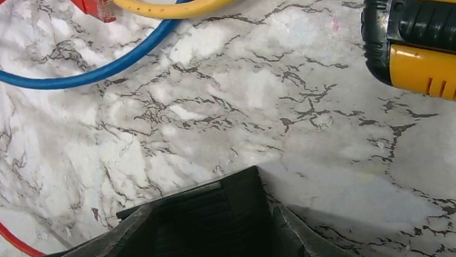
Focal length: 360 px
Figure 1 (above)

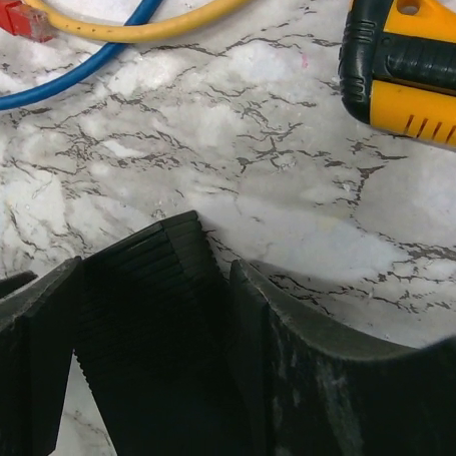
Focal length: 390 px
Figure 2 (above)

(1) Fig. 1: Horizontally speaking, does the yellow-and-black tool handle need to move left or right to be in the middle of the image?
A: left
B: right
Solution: A
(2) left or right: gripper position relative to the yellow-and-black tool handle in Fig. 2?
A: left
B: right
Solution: A
